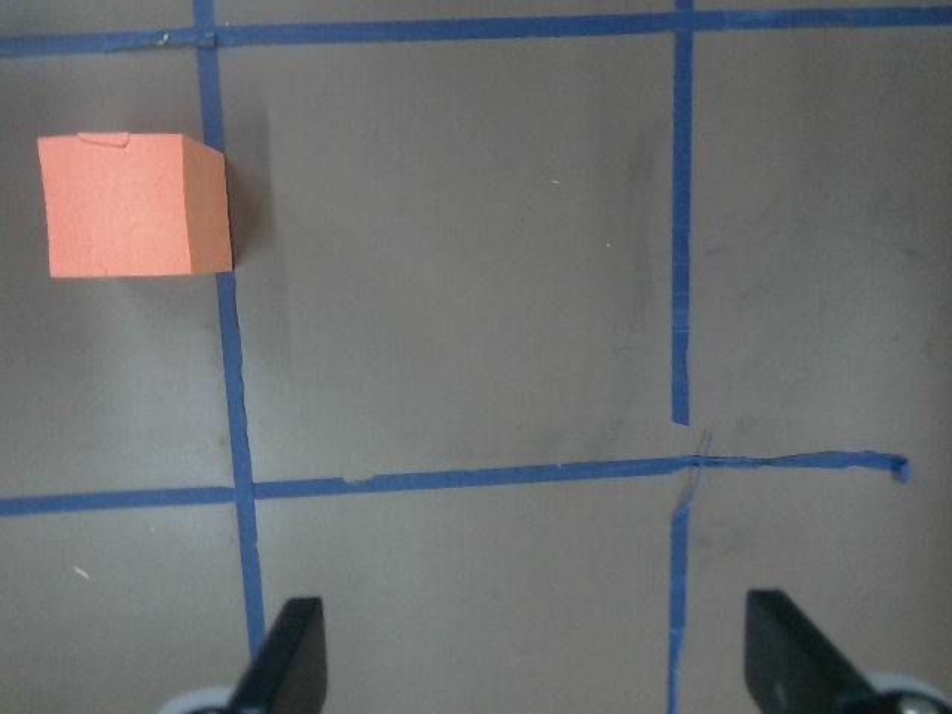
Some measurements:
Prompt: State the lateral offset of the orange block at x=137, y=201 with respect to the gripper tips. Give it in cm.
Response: left 16.0 cm

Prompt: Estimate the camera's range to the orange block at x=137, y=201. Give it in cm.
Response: 29.6 cm

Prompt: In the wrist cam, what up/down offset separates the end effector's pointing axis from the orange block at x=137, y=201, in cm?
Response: up 11.1 cm

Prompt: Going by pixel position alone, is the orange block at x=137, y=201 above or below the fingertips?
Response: above

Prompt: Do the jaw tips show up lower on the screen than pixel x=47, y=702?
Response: no

